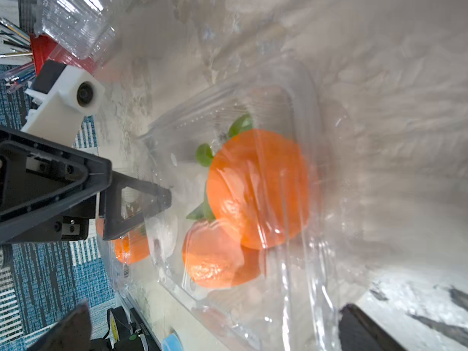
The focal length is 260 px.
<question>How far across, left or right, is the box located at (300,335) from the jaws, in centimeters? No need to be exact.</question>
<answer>right 6 cm</answer>
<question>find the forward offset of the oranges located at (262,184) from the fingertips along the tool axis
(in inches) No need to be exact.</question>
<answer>3 in</answer>
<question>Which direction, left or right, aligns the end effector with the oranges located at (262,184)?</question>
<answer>right</answer>
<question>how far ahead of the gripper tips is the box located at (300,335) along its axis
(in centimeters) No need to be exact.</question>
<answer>6 cm</answer>
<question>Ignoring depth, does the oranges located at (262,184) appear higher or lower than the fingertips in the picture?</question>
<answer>higher</answer>
